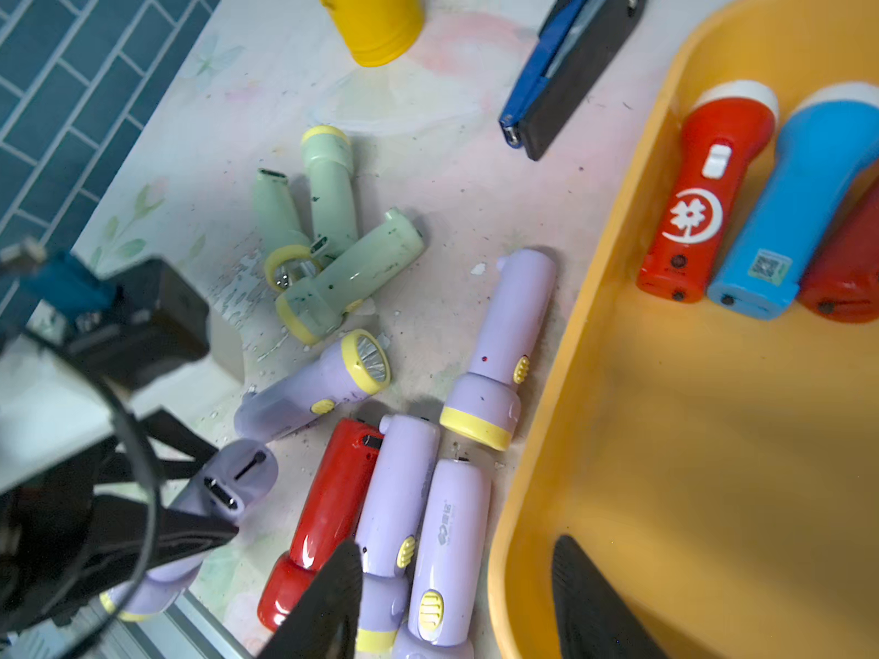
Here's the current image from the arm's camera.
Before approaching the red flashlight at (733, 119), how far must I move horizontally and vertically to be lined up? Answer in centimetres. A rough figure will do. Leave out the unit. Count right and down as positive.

16, -10

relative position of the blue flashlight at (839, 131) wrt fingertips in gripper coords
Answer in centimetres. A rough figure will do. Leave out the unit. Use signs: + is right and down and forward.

21, -9, 16

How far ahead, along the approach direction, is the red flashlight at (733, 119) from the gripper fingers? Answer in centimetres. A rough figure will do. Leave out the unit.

18

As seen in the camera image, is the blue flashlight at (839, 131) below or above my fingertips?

above

